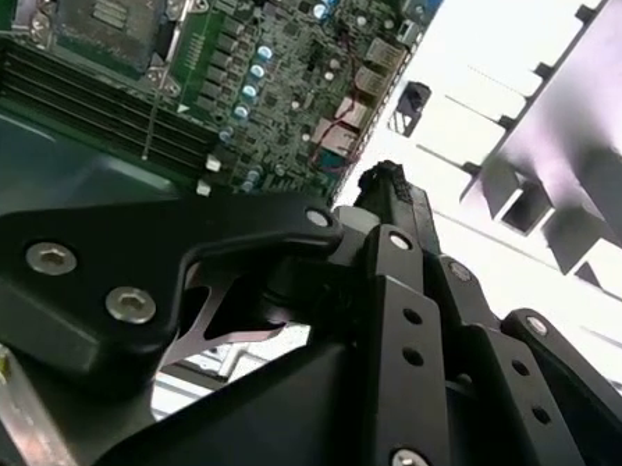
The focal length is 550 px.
**Is the surface at (515,399) in front of the surface at (362,130), as seen from the camera? (Y/N)**
Y

**Camera-to-surface at (607,399) range?**
That's 3.9 inches.

**How far off is the surface at (259,2) from whoever took this picture?**
12.7 inches from the camera.

